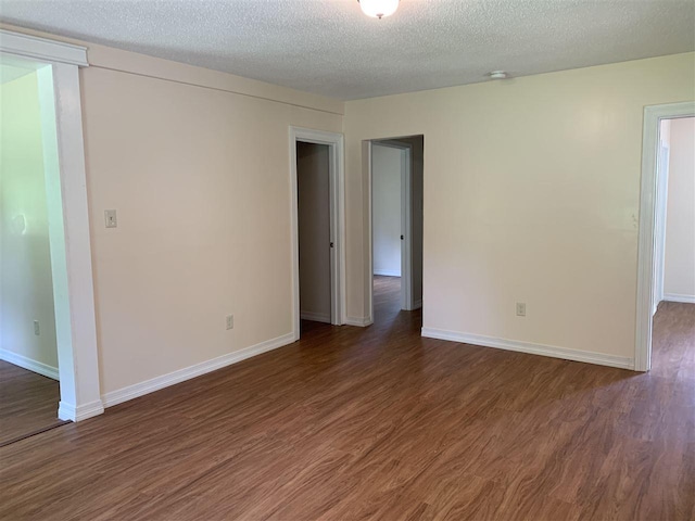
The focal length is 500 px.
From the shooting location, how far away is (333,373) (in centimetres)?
402

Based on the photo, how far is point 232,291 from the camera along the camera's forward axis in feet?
14.0

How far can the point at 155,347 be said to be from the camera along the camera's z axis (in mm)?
3693

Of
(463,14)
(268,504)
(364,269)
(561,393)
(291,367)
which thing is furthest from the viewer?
(364,269)

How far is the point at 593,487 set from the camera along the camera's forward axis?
2.41 m

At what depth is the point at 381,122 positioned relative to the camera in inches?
201

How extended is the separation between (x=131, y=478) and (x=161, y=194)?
1.94 metres

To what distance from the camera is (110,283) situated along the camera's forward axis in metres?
3.38

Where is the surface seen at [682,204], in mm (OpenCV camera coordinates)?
(4231, -706, 6340)

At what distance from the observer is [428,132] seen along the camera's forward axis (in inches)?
190

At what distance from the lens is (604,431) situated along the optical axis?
2.98 meters

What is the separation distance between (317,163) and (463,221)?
70.9 inches

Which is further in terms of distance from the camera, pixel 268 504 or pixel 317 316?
pixel 317 316

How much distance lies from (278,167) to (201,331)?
164cm

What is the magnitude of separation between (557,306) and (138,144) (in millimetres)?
3567

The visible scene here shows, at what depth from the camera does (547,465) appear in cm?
262

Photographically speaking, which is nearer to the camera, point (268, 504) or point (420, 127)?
point (268, 504)

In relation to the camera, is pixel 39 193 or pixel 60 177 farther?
pixel 39 193

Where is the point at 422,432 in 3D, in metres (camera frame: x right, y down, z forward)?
(0.45, 1.03, 3.01)

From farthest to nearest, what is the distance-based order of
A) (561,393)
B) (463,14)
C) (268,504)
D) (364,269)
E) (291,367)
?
(364,269), (291,367), (561,393), (463,14), (268,504)

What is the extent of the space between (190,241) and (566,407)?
9.63ft

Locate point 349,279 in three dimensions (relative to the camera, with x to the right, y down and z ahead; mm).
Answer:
(18, 210, 5559)

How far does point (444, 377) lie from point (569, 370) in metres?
1.02
